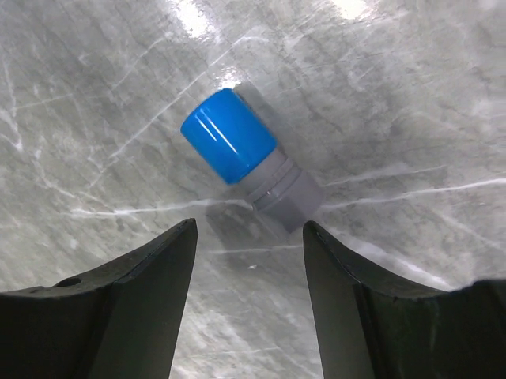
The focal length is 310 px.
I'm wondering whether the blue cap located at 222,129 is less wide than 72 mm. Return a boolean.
true
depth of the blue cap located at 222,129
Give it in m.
Looks like 0.114 m.
